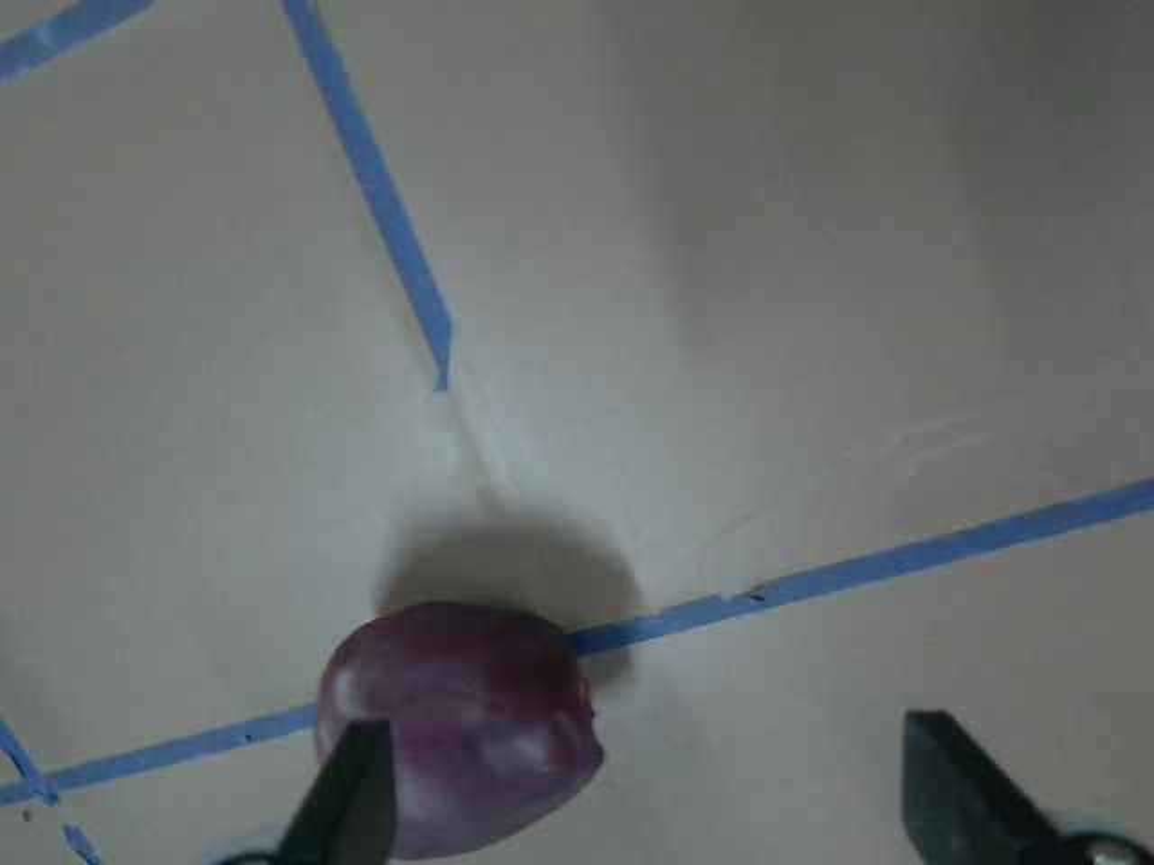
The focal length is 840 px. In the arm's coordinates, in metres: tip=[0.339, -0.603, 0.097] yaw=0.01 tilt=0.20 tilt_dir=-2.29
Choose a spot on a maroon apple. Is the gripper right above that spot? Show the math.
Maroon apple: at (478, 689)
Going straight down, the gripper lands at: (665, 527)
Gap right in the picture ≈ -0.052 m
Gap up in the picture ≈ -0.038 m
Picture right, in the arm's axes = (cos(yaw), sin(yaw)) = (cos(0.01), sin(0.01)) = (1.000, 0.010)
Picture up, in the arm's axes = (-sin(yaw), cos(yaw)) = (-0.010, 1.000)
Move = gap right × picture right + gap up × picture up = -0.052 × (1.000, 0.010) + (-0.038) × (-0.010, 1.000) = (-0.052, -0.039) m
New position = tip + move = (0.339, -0.603) + (-0.052, -0.039) = (0.287, -0.642) m
Length of the move = √((-0.052)² + (-0.039)²) = 0.065 m
Lined up (within 0.02 m)? 0.065 ≥ 0.02, so no
